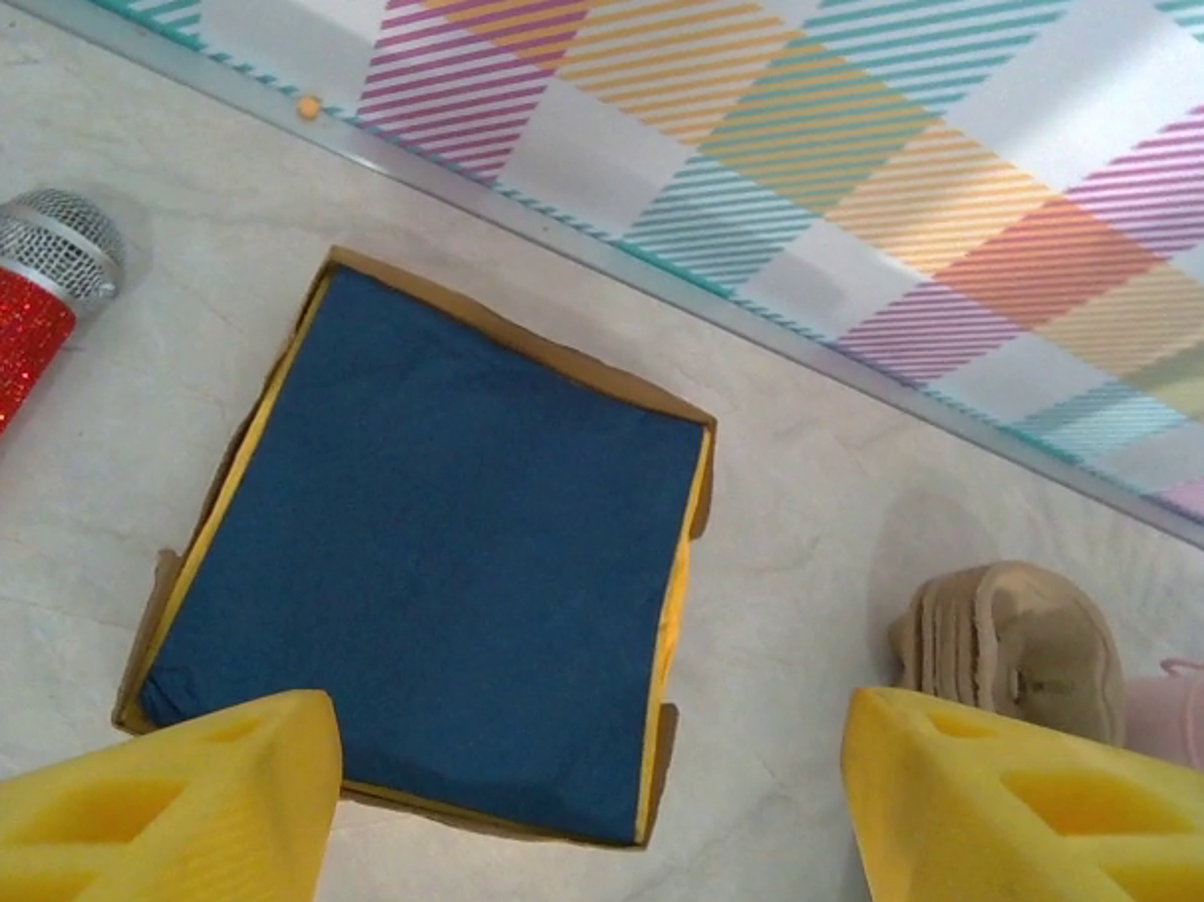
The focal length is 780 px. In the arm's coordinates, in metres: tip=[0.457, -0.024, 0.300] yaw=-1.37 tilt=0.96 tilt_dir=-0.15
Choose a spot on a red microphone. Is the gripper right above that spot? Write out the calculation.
Red microphone: pixel (48, 273)
Spot straight below the gripper: (285, 770)
Error right in the picture ≈ -0.120 m
Error up in the picture ≈ 0.177 m
Picture right, in the arm's axes = (cos(yaw), sin(yaw)) = (cos(-1.37), sin(-1.37)) = (0.199, -0.980)
Picture up, in the arm's axes = (-sin(yaw), cos(yaw)) = (0.980, 0.199)
Move = error right × picture right + error up × picture up = -0.120 × (0.199, -0.980) + 0.177 × (0.980, 0.199) = (0.150, 0.153) m
New position = tip + move = (0.457, -0.024) + (0.150, 0.153) = (0.607, 0.129) m
Length of the move = √(0.150² + 0.153²) = 0.214 m
Lined up (within 0.02 m)? 0.214 ≥ 0.02, so no
